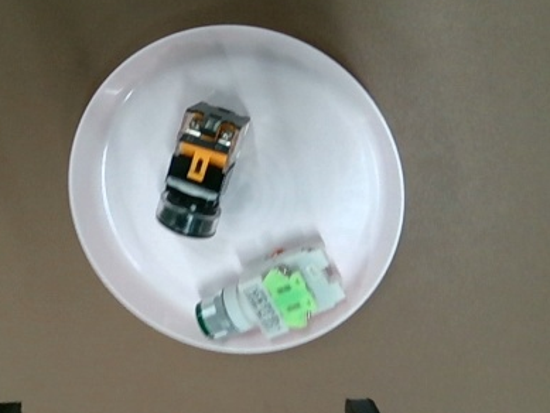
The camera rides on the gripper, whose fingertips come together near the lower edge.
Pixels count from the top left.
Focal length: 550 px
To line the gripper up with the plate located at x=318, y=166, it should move 6.5cm to the right and 6.8cm up.
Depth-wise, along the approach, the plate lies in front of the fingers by 13.8cm.
